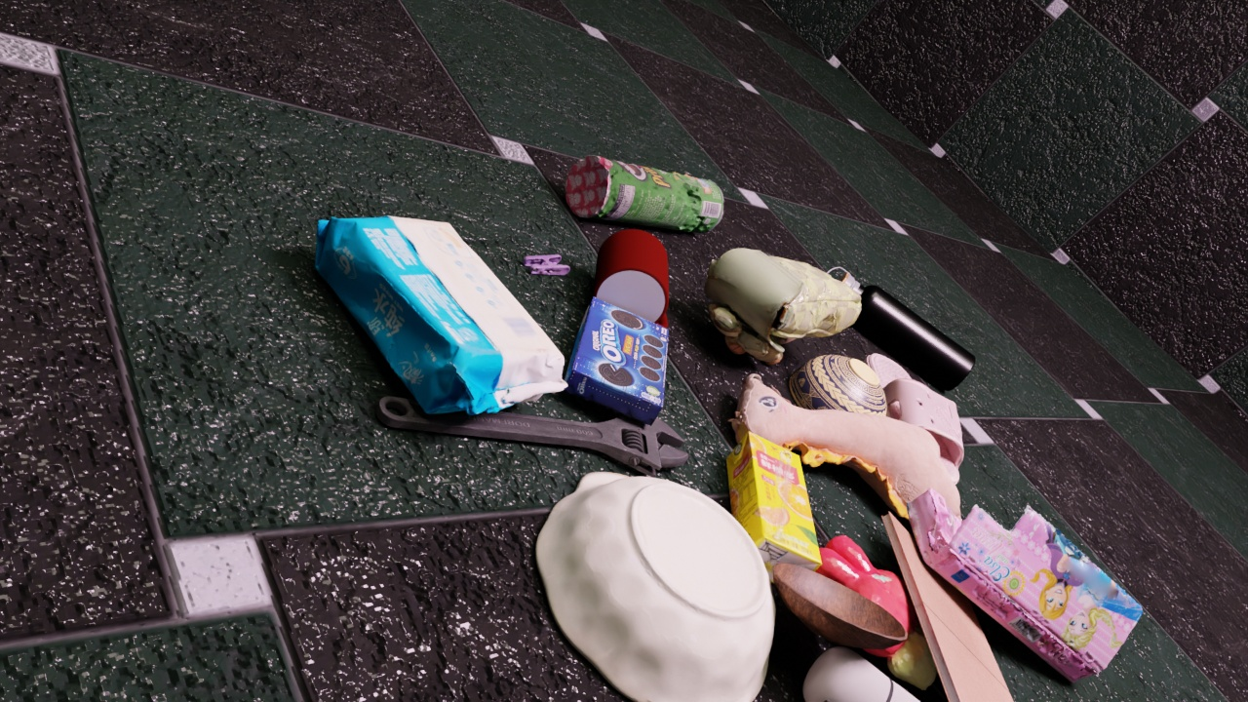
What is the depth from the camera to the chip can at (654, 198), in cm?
109.0
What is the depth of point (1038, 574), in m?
0.770
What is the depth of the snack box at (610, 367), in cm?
79.7
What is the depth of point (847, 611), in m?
0.628
